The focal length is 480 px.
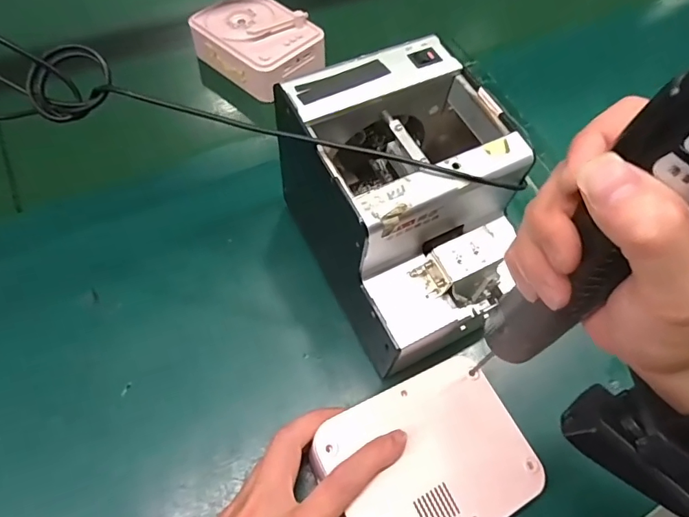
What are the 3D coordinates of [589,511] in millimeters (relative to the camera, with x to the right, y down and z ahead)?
(172, 177, 330)

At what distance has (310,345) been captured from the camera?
0.38m

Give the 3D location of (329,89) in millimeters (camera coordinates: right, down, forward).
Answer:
(-10, -109, 309)

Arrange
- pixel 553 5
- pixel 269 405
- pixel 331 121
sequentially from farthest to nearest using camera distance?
1. pixel 553 5
2. pixel 269 405
3. pixel 331 121

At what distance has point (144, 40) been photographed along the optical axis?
73.0cm

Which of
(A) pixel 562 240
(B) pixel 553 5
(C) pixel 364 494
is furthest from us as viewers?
(B) pixel 553 5

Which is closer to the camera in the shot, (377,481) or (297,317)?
(377,481)

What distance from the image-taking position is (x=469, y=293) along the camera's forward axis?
32.4 centimetres

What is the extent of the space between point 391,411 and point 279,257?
164mm

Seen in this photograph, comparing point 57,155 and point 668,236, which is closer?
point 668,236

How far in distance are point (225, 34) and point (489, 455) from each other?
465 millimetres

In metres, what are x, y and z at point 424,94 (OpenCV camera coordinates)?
(0.058, -0.118, 0.342)

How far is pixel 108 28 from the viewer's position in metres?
0.70

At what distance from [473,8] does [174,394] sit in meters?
0.78

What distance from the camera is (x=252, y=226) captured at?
1.379ft

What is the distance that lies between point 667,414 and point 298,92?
0.27 metres

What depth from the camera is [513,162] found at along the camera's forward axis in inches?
11.22

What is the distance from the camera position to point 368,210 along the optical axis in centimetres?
26.9

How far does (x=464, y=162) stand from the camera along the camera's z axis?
0.29 meters

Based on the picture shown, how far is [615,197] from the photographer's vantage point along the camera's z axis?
152 mm

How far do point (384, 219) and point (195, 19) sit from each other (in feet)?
1.27

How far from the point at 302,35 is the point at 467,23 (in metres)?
0.43

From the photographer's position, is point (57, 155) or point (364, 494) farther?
point (57, 155)
